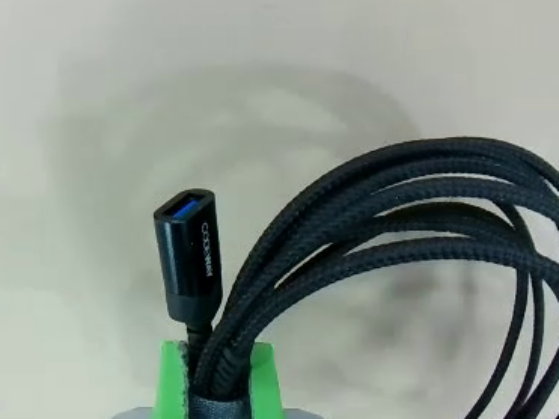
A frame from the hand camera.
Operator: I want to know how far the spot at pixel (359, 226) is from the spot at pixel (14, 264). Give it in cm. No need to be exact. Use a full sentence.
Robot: Measured point to point, the spot at pixel (359, 226) and the spot at pixel (14, 264) are 13 cm apart.
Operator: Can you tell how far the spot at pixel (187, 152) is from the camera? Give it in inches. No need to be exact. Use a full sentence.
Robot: The range from the camera to the spot at pixel (187, 152) is 7 in.
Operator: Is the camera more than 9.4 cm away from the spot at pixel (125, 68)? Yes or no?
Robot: yes
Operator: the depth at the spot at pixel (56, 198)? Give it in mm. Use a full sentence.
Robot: The camera is separated from the spot at pixel (56, 198) by 174 mm.
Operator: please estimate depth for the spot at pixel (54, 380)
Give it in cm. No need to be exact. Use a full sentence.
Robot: From where the picture was taken, the spot at pixel (54, 380) is about 20 cm away.
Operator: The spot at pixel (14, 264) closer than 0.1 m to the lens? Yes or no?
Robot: no
